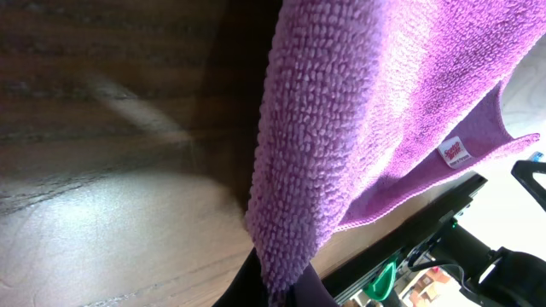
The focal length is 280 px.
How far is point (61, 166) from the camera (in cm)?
6.3
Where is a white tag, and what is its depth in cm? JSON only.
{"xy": [452, 149], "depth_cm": 19.9}
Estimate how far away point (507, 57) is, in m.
0.13
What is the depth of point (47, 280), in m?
0.08
